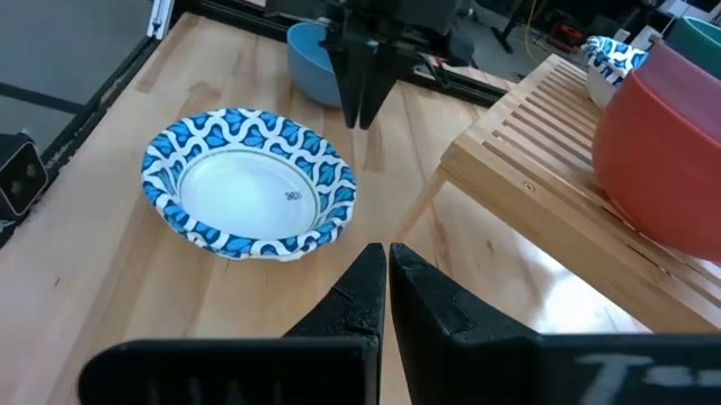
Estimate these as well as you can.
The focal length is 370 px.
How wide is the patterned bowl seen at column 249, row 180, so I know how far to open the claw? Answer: 17.4 cm
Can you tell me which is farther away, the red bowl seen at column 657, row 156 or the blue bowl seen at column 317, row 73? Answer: the blue bowl
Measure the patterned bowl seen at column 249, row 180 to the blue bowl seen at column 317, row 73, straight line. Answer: 18.1 cm
